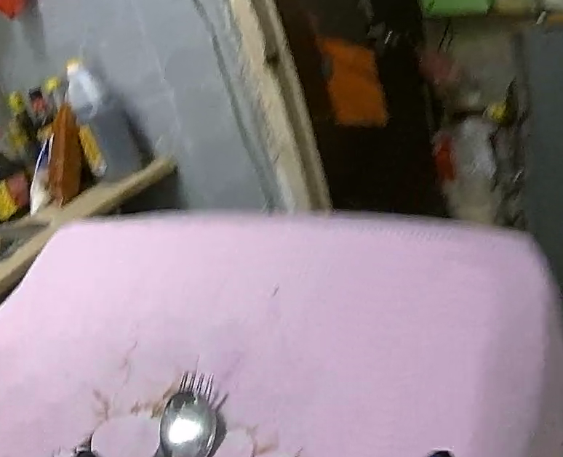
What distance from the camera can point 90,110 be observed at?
0.737 metres

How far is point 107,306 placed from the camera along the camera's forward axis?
14.48 inches

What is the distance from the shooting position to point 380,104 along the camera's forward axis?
1379 mm

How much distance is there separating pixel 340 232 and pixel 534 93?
668 millimetres

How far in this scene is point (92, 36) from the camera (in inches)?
29.93

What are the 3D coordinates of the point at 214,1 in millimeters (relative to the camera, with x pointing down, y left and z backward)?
(-357, 94, -620)

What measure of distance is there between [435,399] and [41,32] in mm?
1006

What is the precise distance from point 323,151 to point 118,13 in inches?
17.54

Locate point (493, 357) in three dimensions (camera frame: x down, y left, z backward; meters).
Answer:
(0.062, -0.111, -0.207)

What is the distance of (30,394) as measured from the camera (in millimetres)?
294

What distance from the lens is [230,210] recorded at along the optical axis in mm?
816

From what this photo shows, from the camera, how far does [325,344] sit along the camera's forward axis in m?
0.257

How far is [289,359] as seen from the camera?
0.255 m

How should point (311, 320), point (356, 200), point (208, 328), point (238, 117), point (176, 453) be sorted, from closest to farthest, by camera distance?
point (176, 453)
point (311, 320)
point (208, 328)
point (238, 117)
point (356, 200)

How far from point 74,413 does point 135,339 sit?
0.252 ft

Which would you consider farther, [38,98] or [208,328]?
[38,98]

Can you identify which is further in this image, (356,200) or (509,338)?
(356,200)

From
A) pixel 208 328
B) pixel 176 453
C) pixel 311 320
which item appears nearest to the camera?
pixel 176 453

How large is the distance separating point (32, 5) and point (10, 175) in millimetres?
390

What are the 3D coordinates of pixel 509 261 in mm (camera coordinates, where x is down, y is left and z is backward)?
(15, -154, -275)

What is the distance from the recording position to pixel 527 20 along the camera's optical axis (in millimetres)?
1402

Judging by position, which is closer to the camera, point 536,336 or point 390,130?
point 536,336

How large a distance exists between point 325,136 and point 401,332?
0.566 metres
